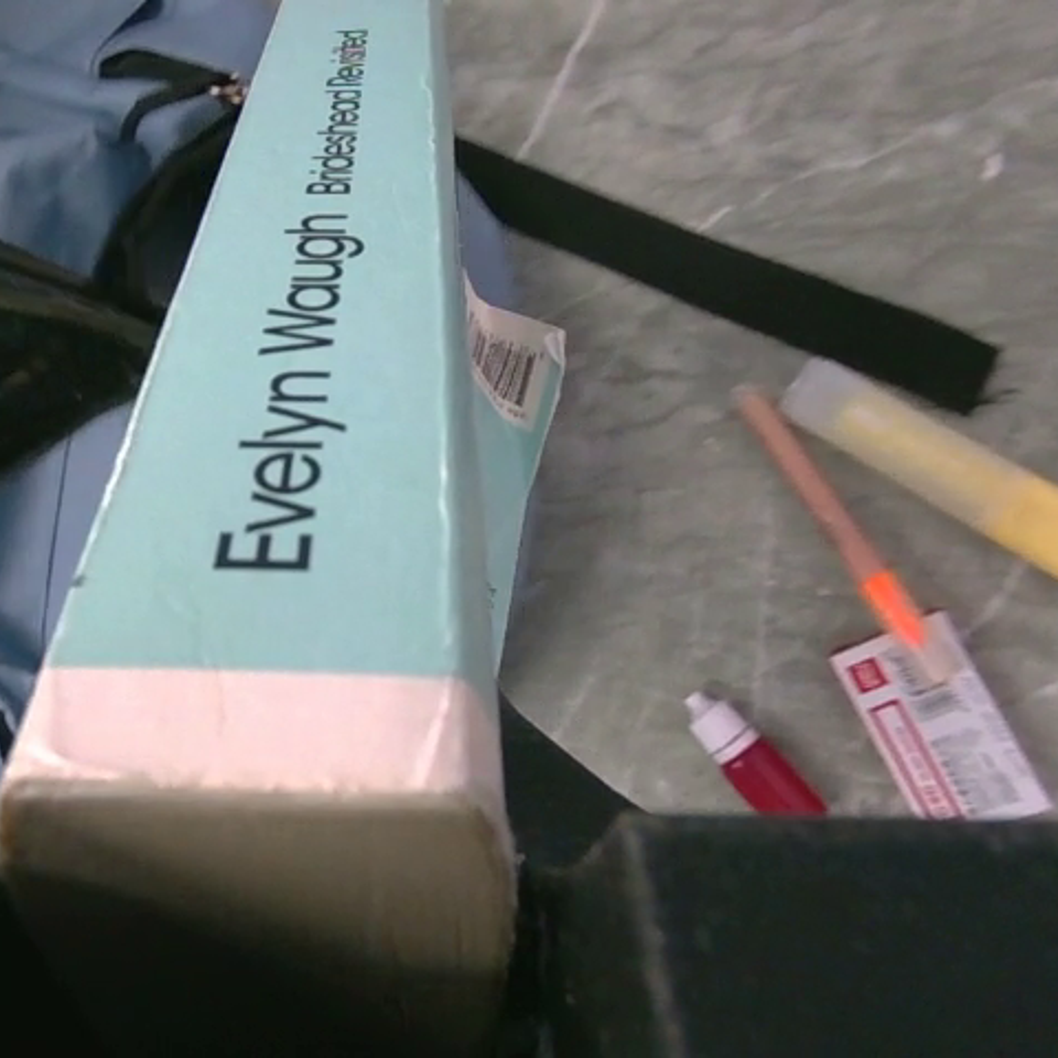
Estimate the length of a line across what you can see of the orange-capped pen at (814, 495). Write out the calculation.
Real size ~ 11.8 cm
Endpoints: (739, 388), (944, 680)
Size in pixels = sqrt((944 - 739)**2 + (680 - 388)**2) = 357 px
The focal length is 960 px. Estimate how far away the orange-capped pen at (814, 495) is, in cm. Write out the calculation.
Depth = focal length * real size / size in pixels = 960 * 11.8 / 357 = 31.7 cm
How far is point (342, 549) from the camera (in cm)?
6.7
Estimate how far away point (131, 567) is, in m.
0.066
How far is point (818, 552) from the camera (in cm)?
33.7
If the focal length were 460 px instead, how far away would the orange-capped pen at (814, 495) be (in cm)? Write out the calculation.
Depth = focal length * real size / size in pixels = 460 * 11.8 / 357 = 15.2 cm
